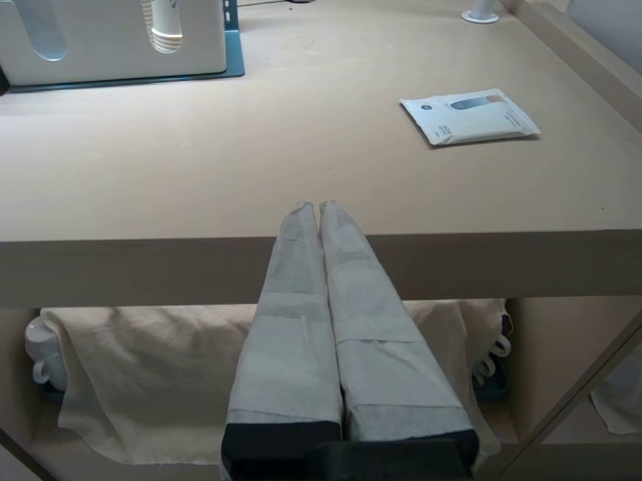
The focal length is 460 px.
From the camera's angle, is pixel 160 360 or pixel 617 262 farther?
pixel 160 360

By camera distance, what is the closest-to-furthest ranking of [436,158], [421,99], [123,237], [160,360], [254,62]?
[123,237] → [436,158] → [421,99] → [254,62] → [160,360]

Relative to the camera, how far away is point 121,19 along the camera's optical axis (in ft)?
1.733

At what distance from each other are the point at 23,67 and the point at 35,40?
41 millimetres

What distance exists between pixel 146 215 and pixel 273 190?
11.9cm

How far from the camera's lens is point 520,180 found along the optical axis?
465 millimetres

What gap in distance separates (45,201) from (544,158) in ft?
1.617

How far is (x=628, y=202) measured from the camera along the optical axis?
448 mm

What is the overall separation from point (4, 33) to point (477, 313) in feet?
2.432

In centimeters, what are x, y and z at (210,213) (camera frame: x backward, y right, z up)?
(-40.7, -10.1, 2.4)

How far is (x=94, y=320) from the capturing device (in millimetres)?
696

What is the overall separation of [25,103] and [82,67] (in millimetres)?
82

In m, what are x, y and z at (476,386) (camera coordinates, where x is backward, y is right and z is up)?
(-0.824, 0.265, -0.252)

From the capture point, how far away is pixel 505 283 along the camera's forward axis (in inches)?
18.28

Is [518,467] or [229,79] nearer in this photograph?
[229,79]

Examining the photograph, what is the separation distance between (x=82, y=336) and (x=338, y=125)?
508 mm

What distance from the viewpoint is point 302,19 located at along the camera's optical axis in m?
0.756

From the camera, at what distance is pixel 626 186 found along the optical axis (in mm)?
465

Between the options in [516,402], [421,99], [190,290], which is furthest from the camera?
[516,402]

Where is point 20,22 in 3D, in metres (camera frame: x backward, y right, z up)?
(-0.511, -0.353, 0.257)

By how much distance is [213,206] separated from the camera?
416 mm

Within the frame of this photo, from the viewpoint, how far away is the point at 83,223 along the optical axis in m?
0.391
